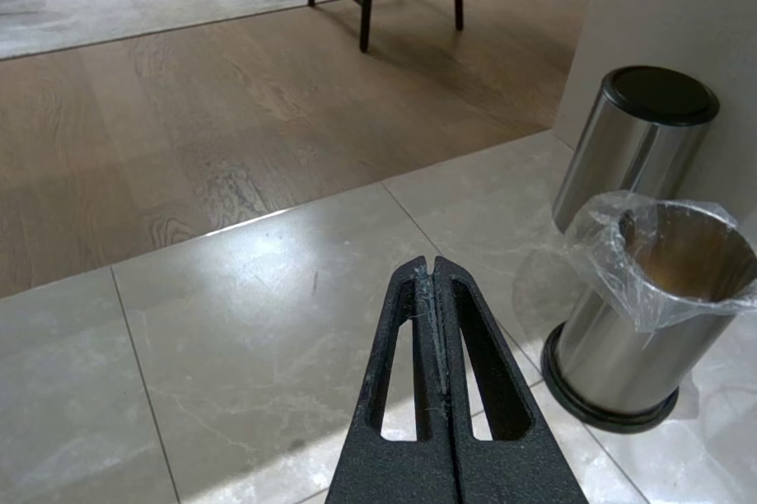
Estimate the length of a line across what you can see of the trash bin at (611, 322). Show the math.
True span ≈ 36.3 cm
Endpoints: (547, 380), (730, 218)
Span in the image = √((730 − 547)² + (380 − 218)²) = 244 px
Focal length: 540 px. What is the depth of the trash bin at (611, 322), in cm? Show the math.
Distance from the camera = focal length × true span / span in the image = 540 × 36.3 / 244 = 80.3 cm
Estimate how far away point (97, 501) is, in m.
0.761
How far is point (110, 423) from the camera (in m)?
0.840
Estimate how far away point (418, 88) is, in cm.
158.3
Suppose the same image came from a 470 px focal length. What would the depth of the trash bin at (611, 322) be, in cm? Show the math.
Distance from the camera = focal length × true span / span in the image = 470 × 36.3 / 244 = 69.9 cm
